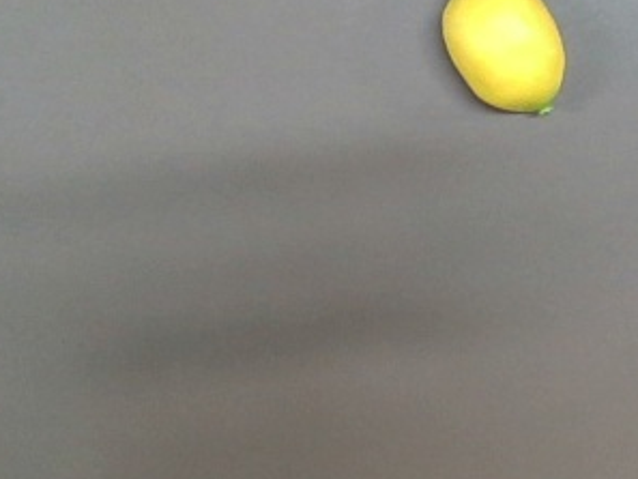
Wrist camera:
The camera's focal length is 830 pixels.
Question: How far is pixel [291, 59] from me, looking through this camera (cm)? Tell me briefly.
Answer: Around 54.5 centimetres.

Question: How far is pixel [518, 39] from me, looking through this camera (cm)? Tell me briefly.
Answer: Around 46.8 centimetres.

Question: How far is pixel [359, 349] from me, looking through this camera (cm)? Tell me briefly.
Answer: Around 57.9 centimetres.

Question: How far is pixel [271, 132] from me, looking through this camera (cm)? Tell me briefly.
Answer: Around 55.8 centimetres.

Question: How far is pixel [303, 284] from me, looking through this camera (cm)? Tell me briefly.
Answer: Around 57.6 centimetres.

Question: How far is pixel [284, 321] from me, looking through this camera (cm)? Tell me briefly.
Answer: Around 58.5 centimetres.

